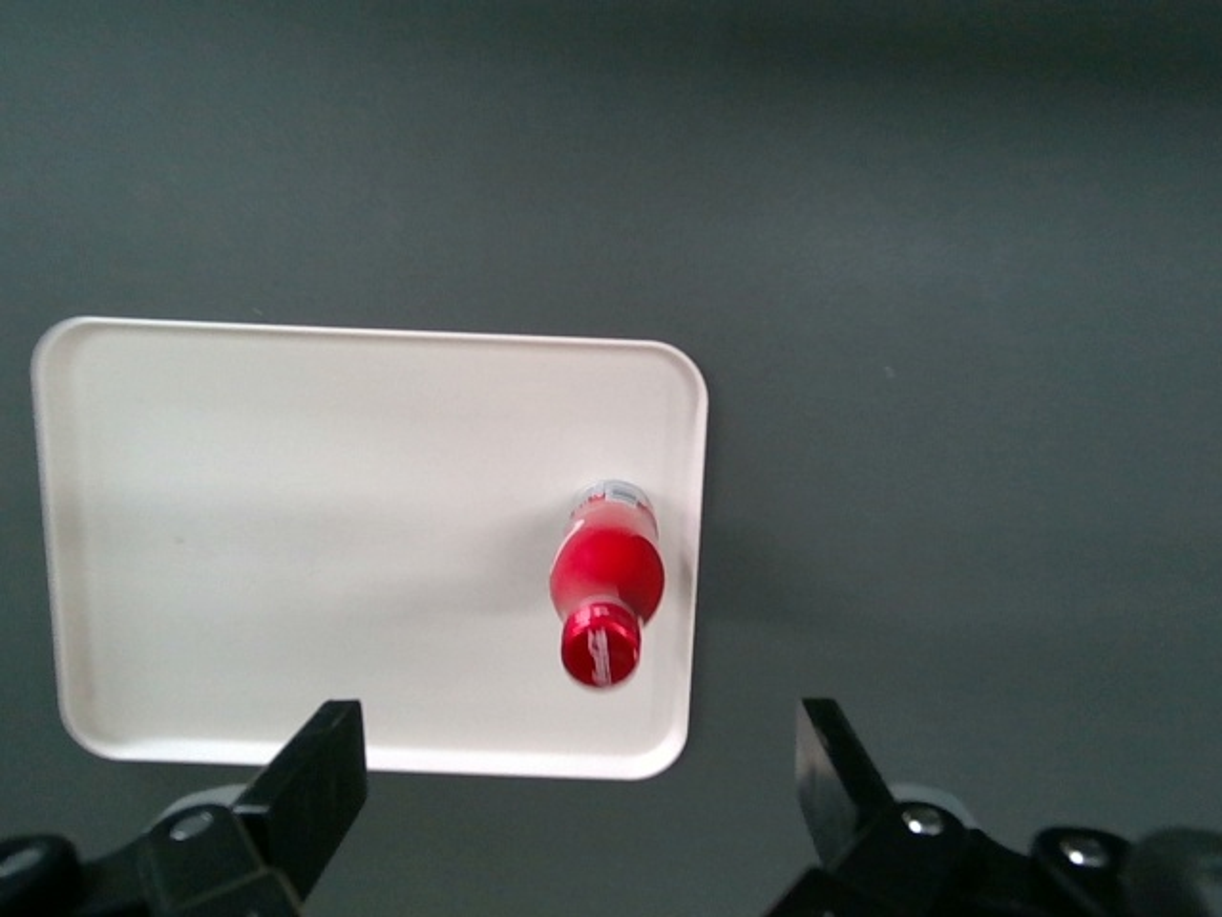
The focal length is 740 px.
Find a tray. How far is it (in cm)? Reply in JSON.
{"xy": [287, 518], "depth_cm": 43.3}
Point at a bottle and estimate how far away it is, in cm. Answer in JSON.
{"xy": [608, 585], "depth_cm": 29.2}
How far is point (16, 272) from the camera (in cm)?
40.8
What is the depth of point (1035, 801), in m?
0.472
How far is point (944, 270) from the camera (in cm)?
42.0
